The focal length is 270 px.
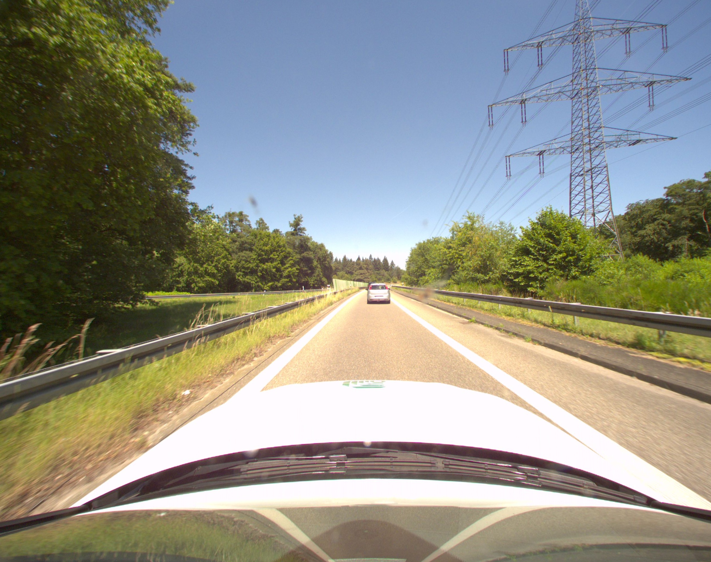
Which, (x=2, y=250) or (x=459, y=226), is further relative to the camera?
(x=459, y=226)

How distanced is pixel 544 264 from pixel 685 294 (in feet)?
34.8

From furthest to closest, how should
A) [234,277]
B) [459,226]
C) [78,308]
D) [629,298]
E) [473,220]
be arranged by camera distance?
[234,277]
[459,226]
[473,220]
[629,298]
[78,308]

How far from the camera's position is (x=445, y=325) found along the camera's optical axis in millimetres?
9162

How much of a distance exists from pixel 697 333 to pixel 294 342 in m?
7.49

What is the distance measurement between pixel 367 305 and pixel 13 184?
15315mm

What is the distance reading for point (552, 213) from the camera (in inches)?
758

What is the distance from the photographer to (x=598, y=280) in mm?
11573

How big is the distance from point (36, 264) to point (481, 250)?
2740cm

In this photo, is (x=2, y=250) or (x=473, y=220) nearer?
(x=2, y=250)

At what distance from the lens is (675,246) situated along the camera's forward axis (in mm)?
51408

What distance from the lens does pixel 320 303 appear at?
15728 millimetres

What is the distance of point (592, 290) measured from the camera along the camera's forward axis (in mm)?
11680

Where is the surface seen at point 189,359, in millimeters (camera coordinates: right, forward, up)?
(-2736, 4258, -1265)

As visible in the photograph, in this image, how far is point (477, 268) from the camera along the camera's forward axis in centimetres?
2627

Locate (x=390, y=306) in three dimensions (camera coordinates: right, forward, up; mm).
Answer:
(1874, 16583, -1686)

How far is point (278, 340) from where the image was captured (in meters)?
7.10

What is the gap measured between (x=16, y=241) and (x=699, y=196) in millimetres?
82059

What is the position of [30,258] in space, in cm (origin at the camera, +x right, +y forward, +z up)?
(-730, 587, 45)

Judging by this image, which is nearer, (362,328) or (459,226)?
(362,328)

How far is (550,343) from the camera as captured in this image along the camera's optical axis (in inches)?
232

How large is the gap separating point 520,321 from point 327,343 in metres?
6.10

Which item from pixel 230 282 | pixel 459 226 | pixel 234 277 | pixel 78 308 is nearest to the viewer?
pixel 78 308
